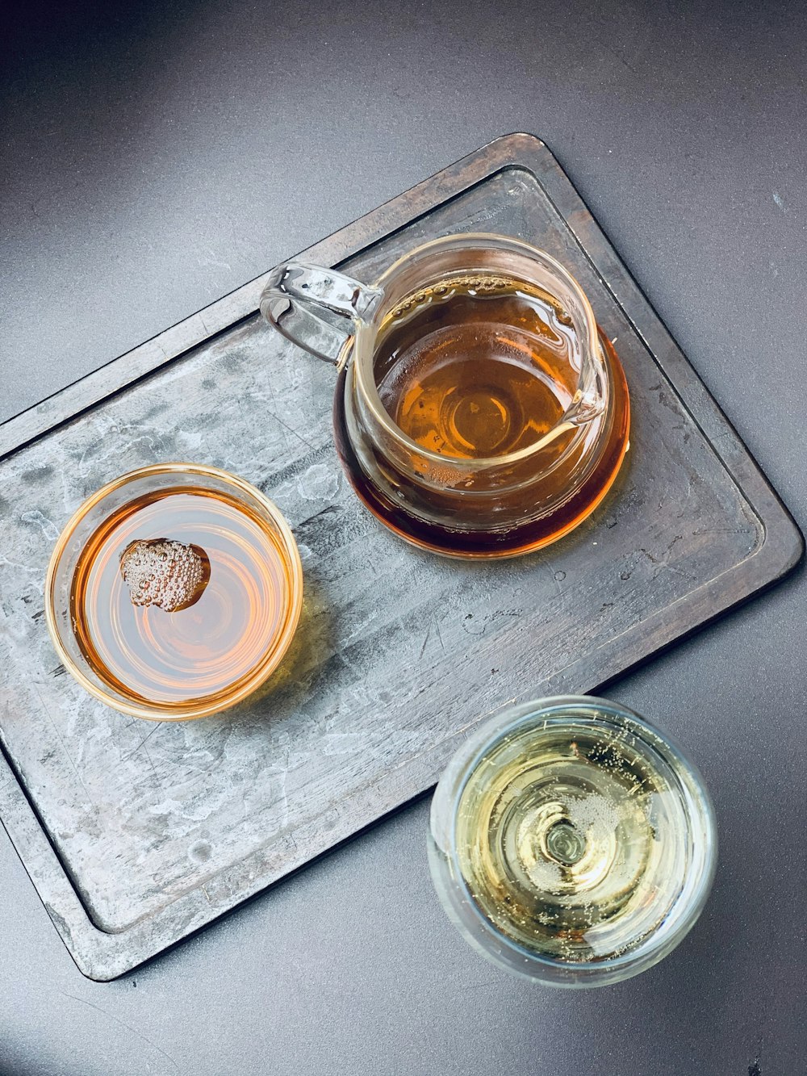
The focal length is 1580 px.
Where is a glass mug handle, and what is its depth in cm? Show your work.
Pixel: (316, 307)
Endpoints: (263, 291), (367, 320)
Span in pixels = sqrt((367 - 263)^2 + (320 - 291)^2) = 108 px
Real span ≈ 3.1 cm
Distance from the camera = focal length * real span / span in pixels = 1580 * 3.1 / 108 = 45.4 cm
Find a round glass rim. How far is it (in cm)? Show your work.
Pixel: (692, 803)
Endpoints: (535, 700), (651, 965)
Span in pixels = sqrt((651 - 535)^2 + (965 - 700)^2) = 289 px
Real span ≈ 8.2 cm
Distance from the camera = focal length * real span / span in pixels = 1580 * 8.2 / 289 = 44.8 cm
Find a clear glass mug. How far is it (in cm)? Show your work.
Pixel: (448, 474)
Endpoints: (286, 264), (593, 509)
Span in pixels = sqrt((593 - 286)^2 + (509 - 264)^2) = 393 px
Real span ≈ 11.4 cm
Distance from the camera = focal length * real span / span in pixels = 1580 * 11.4 / 393 = 45.8 cm
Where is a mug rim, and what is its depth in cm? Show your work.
Pixel: (252, 678)
Endpoints: (129, 714), (226, 471)
Span in pixels = sqrt((226 - 129)^2 + (714 - 471)^2) = 262 px
Real span ≈ 8.0 cm
Distance from the camera = focal length * real span / span in pixels = 1580 * 8.0 / 262 = 48.2 cm
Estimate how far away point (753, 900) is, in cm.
52.0
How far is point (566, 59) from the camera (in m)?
0.558
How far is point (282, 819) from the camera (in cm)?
49.9
